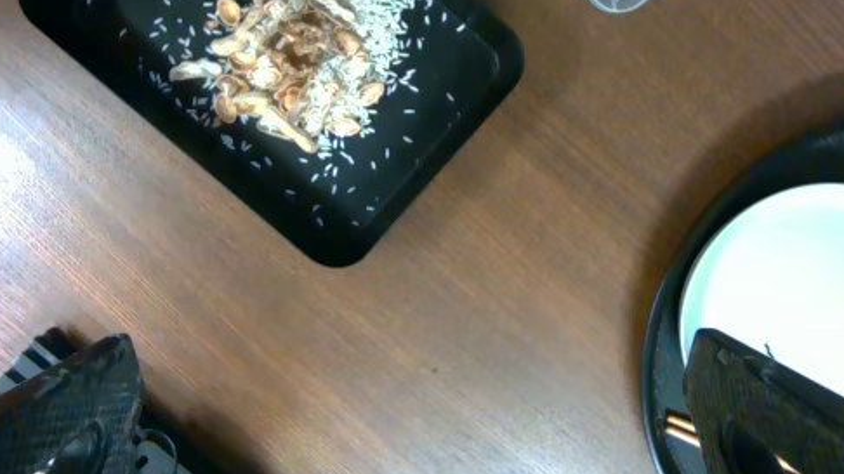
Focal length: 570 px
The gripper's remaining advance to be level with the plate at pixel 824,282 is 24.1 cm.
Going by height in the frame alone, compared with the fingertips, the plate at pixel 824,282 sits higher.
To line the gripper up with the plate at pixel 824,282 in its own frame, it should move 28.0 cm to the right and 17.0 cm down.
